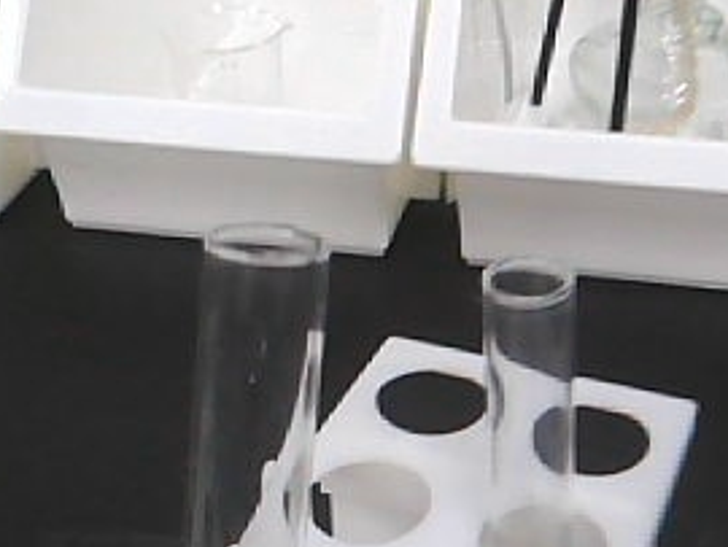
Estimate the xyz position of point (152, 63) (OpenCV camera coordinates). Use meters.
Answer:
(-0.090, -0.090, 0.577)

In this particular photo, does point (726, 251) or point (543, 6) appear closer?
point (726, 251)

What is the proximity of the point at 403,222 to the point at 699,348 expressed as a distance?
0.13m

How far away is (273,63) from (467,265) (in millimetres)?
118

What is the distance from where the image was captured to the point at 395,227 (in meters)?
0.50

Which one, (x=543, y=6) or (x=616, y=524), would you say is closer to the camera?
(x=616, y=524)

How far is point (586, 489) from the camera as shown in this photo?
9.72 inches

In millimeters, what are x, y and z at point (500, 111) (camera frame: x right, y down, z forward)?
(56, -66, 544)

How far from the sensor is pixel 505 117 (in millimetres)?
551

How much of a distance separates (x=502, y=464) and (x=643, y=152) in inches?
8.72

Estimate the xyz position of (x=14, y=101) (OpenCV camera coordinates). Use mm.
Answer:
(-123, -61, 483)

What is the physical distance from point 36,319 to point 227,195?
0.08 metres

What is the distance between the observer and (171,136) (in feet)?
1.54

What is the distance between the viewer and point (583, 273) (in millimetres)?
482

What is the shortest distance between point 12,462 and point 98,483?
30 millimetres

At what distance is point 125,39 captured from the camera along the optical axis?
0.56 meters

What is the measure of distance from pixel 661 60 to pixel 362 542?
0.984 feet

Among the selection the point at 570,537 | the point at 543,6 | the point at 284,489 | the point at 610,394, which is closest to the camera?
the point at 284,489

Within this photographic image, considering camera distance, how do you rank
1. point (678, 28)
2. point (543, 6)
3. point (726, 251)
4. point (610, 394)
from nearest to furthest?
point (610, 394)
point (726, 251)
point (678, 28)
point (543, 6)

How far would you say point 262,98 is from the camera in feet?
1.74

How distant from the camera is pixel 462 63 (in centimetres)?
46.1

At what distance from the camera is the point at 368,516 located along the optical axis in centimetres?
25.0

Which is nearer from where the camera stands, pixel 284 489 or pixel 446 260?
pixel 284 489
